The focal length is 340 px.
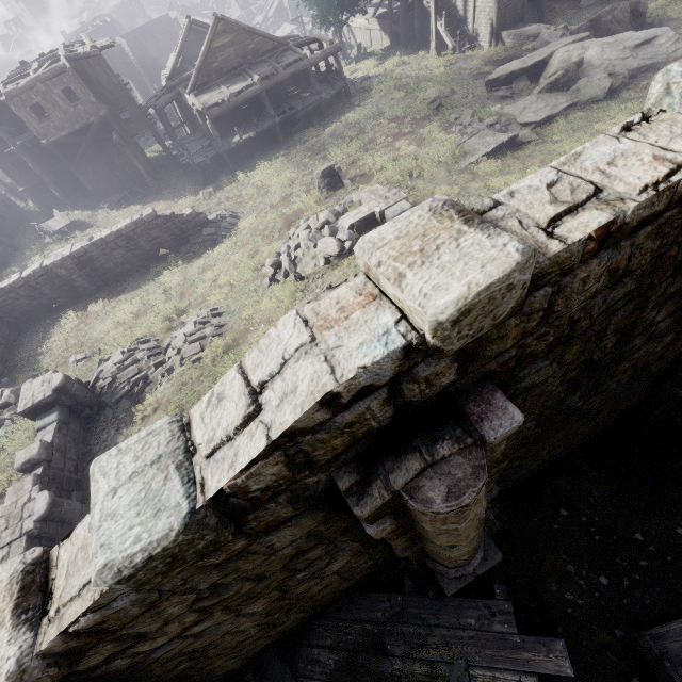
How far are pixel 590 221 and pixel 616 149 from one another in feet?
2.36

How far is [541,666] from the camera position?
4.58 metres

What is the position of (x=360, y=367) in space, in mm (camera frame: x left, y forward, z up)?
(-99, 1714, -131)

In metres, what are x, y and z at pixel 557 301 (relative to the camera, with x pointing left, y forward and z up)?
(-1.39, 2.19, 0.26)

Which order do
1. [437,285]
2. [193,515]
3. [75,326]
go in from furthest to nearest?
1. [75,326]
2. [193,515]
3. [437,285]

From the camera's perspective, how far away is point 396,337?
1.76 m

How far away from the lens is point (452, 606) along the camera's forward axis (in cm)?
535

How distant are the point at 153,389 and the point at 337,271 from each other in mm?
8271

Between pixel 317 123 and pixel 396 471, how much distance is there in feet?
105

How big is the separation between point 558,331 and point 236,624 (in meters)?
4.43

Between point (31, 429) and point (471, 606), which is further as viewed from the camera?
point (31, 429)

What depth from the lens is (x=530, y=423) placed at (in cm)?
392

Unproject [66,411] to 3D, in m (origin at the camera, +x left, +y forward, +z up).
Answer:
(9.66, 12.00, -2.49)

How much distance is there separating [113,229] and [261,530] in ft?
69.7

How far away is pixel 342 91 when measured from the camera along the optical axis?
3059 centimetres

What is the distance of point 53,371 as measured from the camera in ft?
40.4

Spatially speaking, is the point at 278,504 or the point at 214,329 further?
the point at 214,329

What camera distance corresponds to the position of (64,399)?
12.0m

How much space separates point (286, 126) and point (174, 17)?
4513 cm

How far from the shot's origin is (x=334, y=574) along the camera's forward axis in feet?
14.4

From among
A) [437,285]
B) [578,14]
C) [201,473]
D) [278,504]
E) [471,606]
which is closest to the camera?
[437,285]

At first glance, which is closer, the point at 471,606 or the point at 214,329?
the point at 471,606

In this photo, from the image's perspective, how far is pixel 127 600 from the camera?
216 cm
